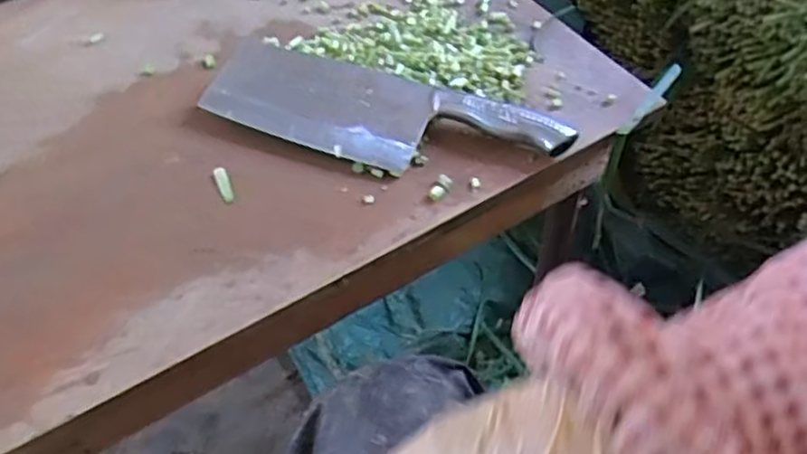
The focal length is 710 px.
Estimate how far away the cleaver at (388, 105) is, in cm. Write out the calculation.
Edges: (220, 68), (557, 155)
True size ≈ 27.9 cm
Size in the image = √((557 − 220)² + (155 − 68)²) = 348 px
Distance from the camera = focal length × true size ÷ size in the image = 710 × 27.9 ÷ 348 = 56.9 cm
